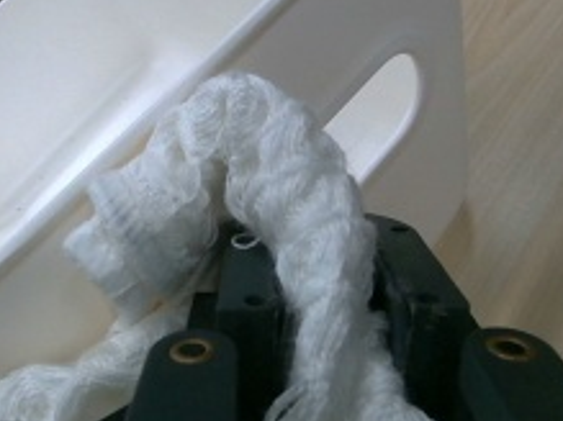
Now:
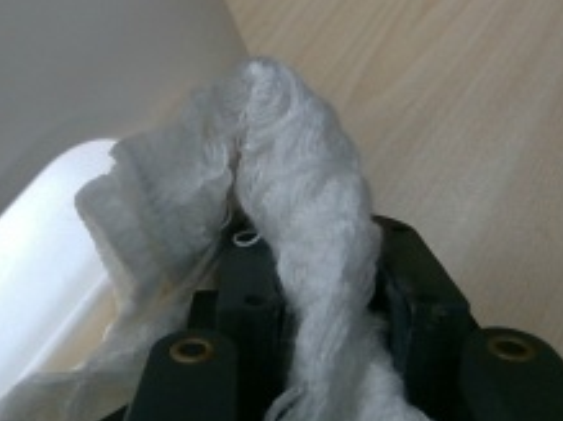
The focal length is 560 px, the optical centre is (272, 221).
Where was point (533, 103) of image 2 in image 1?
out of view
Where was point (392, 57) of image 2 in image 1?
[485, 44]
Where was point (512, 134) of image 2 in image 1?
out of view
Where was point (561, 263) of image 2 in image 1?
out of view
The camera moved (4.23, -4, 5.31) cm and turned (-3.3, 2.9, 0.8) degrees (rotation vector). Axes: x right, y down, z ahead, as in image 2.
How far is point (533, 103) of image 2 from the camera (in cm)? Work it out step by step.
Match in image 1: out of view, so can't triangulate
Depth ≈ 19.2 cm
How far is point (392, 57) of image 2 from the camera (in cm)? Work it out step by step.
Match in image 1: (485, 44)
Lens distortion: small
Without the rotation = (485, 44) rotated by (3.3, -2.9, -0.8) degrees = (454, 9)
Shift in x = 454 - 392 = 62 px
Pixels from centre = 454 - 272 = 182 px
Depth = (focal length · move right - pixels from centre · move ahead) / shift = (560 · 4.23 - 182 · 5.31) / 62 = (2368.8 - 966.42) / 62 = 1402.38 / 62 = 22.6 cm
